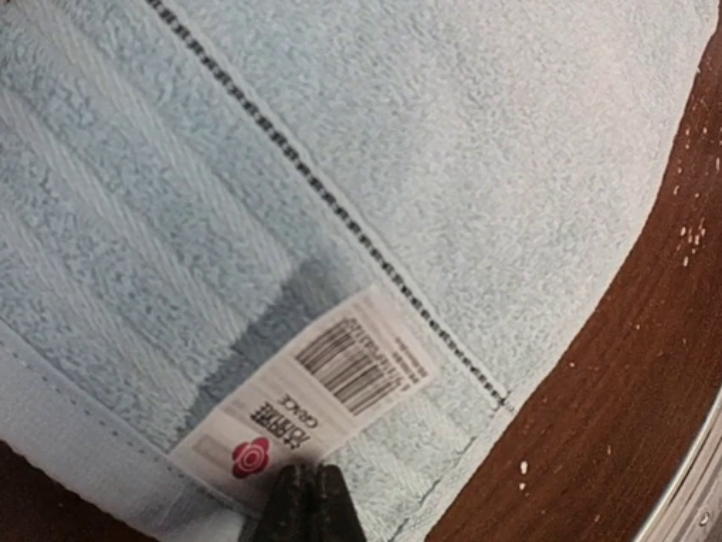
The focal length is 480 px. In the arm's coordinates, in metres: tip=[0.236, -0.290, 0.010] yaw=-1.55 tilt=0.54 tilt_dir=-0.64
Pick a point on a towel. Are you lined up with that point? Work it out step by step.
Towel: at (258, 105)
Spot straight below the gripper: (300, 478)
Gap right in the picture ≈ -0.011 m
Gap up in the picture ≈ 0.079 m
Picture right, in the arm's axes = (cos(yaw), sin(yaw)) = (cos(-1.55), sin(-1.55)) = (0.021, -1.000)
Picture up, in the arm's axes = (-sin(yaw), cos(yaw)) = (1.000, 0.021)
Move = gap right × picture right + gap up × picture up = -0.011 × (0.021, -1.000) + 0.079 × (1.000, 0.021) = (0.079, 0.013) m
Target = tip + move = (0.236, -0.290) + (0.079, 0.013) = (0.315, -0.277) m
Length of the move = √(0.079² + 0.013²) = 0.080 m
Lined up (within 0.02 m)? 0.080 ≥ 0.02, so no
